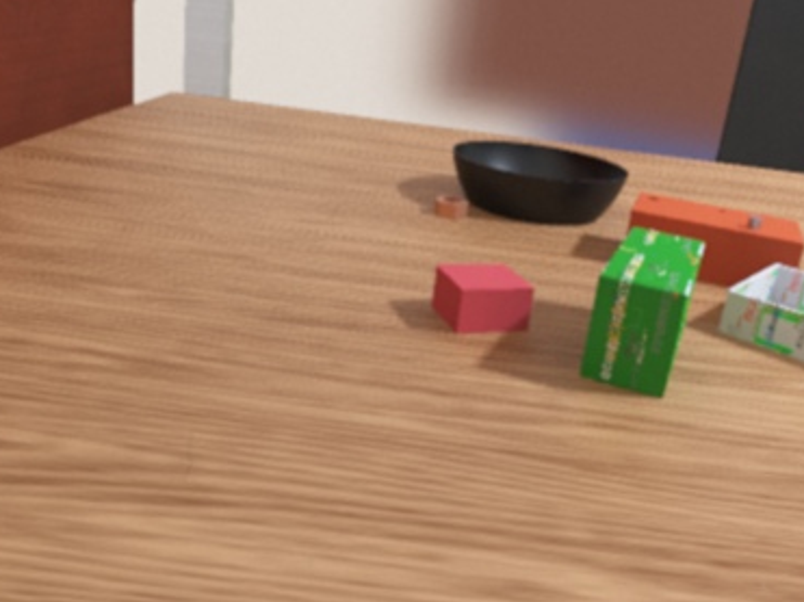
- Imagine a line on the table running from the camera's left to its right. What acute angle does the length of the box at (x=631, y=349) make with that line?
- Approximately 66 degrees.
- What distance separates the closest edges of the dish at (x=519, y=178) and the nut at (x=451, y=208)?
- Approximately 1.2 cm.
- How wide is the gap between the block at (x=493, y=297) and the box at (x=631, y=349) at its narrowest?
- Approximately 3.1 cm.
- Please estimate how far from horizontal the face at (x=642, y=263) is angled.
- Approximately 0 degrees.
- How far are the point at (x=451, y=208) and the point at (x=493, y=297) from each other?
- Approximately 18.2 cm.
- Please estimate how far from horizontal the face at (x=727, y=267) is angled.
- Approximately 90 degrees.
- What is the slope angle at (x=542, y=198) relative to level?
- Approximately 68 degrees.
